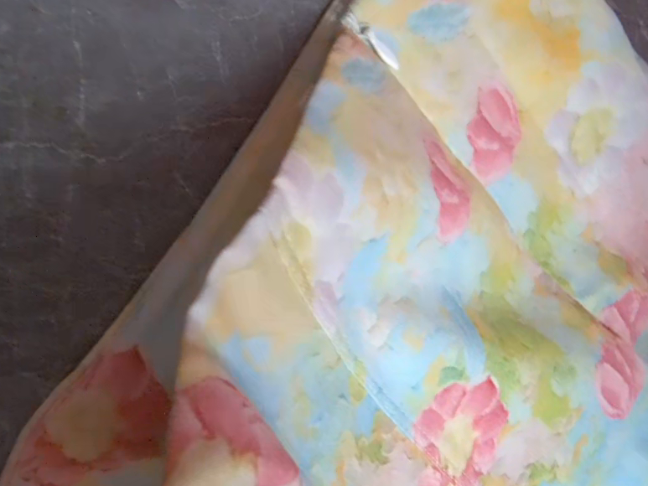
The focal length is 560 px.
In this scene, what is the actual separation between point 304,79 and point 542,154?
4.45 inches

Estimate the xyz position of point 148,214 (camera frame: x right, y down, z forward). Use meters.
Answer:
(-0.052, -0.008, 0.162)

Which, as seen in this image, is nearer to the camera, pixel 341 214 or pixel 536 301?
pixel 341 214

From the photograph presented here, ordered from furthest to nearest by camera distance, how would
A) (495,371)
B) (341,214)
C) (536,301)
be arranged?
(536,301), (495,371), (341,214)

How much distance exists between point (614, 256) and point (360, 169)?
0.502 ft

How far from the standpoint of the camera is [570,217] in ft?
0.89

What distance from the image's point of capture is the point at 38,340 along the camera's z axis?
137 mm

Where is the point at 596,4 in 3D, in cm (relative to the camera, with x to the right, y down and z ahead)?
(10.7, -8.8, 28.0)

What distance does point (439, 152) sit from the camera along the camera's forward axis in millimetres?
220

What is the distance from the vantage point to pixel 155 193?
165 mm

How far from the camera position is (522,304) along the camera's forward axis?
234 millimetres

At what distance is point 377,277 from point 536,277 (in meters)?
0.08

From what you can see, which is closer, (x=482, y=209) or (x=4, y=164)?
(x=4, y=164)

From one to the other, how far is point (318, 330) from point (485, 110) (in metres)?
0.12

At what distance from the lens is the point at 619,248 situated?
0.952 ft

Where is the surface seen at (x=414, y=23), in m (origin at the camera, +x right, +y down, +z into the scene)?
(0.029, -0.072, 0.229)

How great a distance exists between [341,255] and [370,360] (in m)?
0.03

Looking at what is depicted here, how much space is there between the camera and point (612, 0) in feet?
1.08

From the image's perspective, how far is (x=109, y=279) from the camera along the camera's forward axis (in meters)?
0.15

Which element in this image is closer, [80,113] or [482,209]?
[80,113]

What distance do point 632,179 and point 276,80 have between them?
0.588ft

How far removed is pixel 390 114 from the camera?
0.21 metres

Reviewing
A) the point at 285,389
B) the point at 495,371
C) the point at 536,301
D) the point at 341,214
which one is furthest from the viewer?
the point at 536,301
